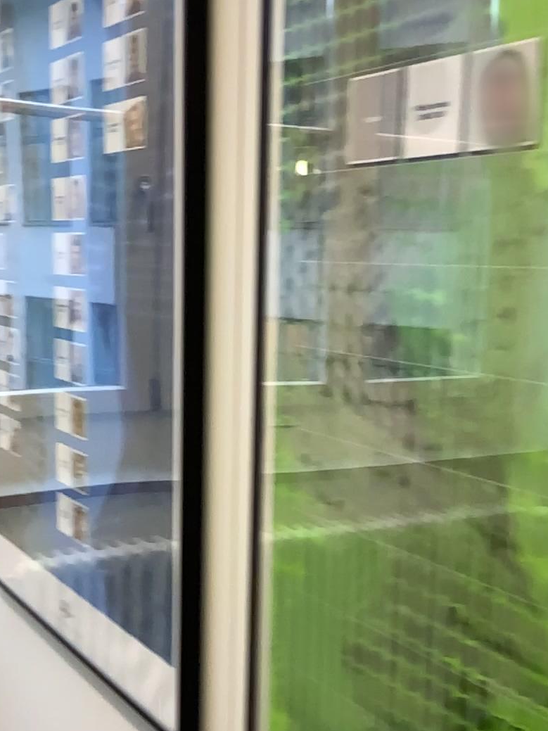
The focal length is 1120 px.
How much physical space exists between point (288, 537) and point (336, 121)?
42cm

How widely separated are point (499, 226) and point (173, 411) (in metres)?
0.64

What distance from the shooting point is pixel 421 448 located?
0.96 m

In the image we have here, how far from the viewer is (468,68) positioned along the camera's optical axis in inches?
34.9

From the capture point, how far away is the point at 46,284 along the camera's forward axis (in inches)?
70.3

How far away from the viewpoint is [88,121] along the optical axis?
1.62 m

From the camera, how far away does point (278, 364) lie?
3.76 feet

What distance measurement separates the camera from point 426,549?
0.96 metres

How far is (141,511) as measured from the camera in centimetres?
149

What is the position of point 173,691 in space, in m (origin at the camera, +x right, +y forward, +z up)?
(-0.13, 1.47, -0.43)

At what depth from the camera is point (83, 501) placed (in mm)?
1673

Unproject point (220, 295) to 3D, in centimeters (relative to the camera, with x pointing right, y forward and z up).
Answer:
(-6, 131, 8)

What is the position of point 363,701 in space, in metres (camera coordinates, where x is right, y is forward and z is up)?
(0.08, 1.05, -0.32)

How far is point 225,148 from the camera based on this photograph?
1282 millimetres
